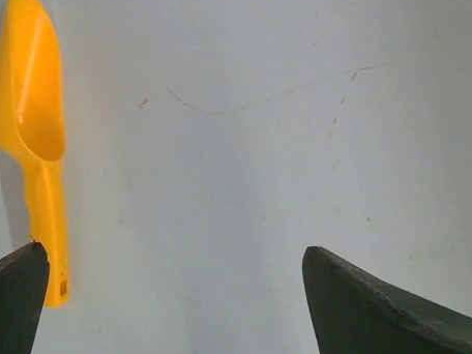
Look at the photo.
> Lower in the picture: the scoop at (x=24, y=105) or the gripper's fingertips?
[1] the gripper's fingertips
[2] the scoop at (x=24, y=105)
1
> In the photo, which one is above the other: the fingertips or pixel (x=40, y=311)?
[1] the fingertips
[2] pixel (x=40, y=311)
1
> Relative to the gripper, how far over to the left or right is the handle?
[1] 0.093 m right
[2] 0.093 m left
2
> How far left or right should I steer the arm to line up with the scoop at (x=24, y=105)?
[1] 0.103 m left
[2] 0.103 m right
1
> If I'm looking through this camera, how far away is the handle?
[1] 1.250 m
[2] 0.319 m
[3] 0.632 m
2
